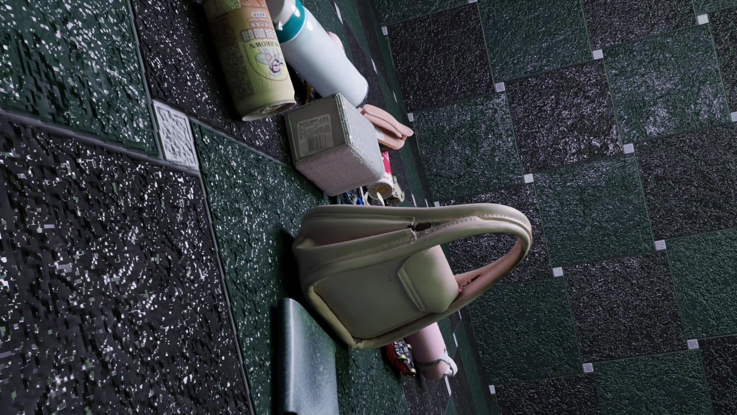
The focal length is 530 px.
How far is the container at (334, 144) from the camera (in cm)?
66.8
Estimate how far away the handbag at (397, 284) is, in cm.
55.4
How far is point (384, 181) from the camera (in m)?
1.036
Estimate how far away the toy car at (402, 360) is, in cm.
81.0
